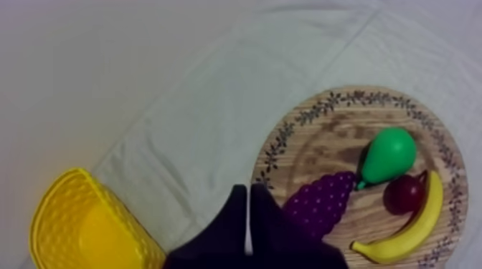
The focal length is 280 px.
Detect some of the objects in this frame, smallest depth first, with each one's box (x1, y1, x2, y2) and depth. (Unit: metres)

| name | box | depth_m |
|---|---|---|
| yellow banana | [351, 171, 443, 264] | 0.290 |
| green pear | [356, 127, 417, 190] | 0.309 |
| purple grape bunch | [283, 171, 356, 240] | 0.321 |
| round wooden plate | [252, 86, 468, 268] | 0.399 |
| yellow basket | [29, 169, 166, 269] | 0.437 |

